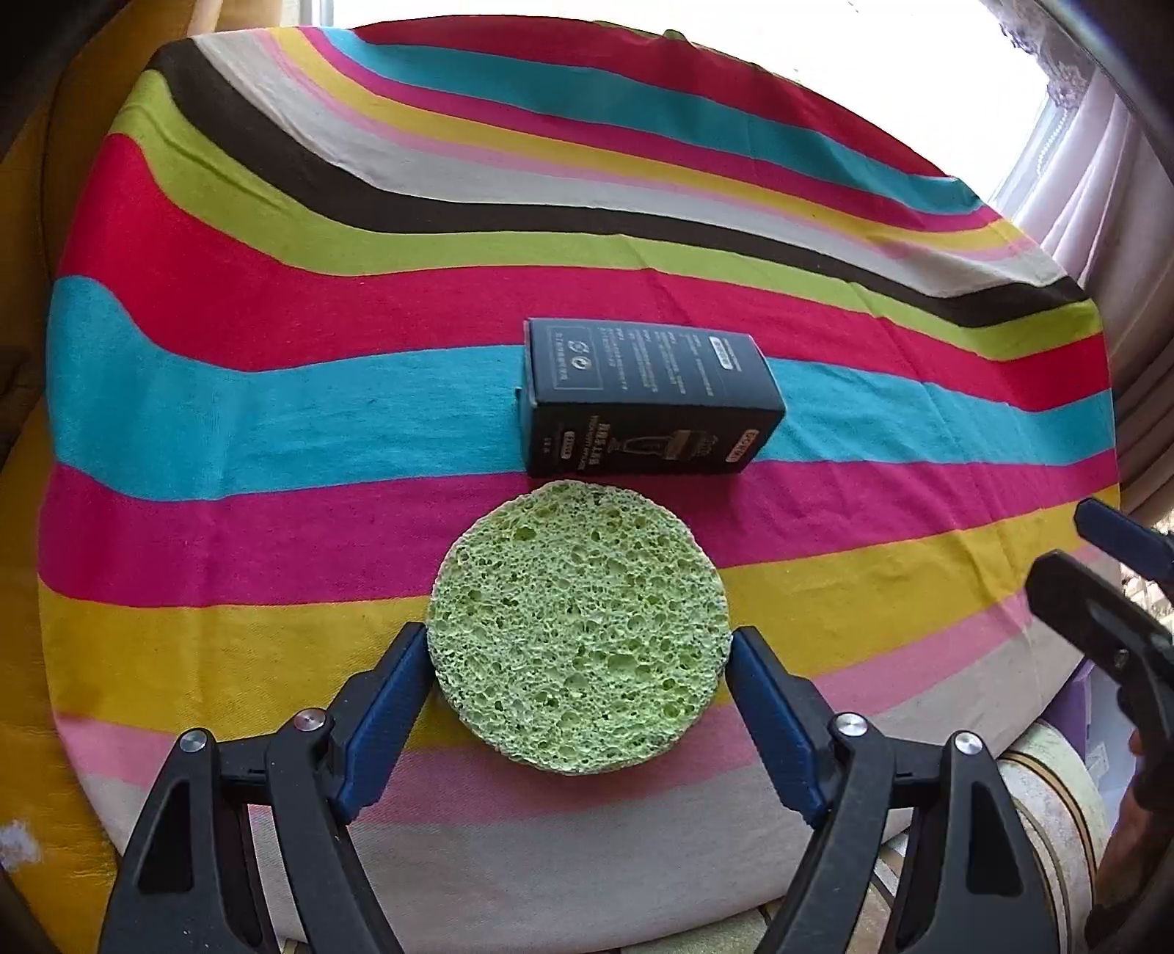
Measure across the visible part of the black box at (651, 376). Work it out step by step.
Real span ≈ 5.1 cm
Endpoints: (651, 323), (651, 472)
Span in the image = 472 - 323 = 149 px
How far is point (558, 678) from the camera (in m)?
0.10
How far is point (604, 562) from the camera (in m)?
0.12
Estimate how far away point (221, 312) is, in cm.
14.4
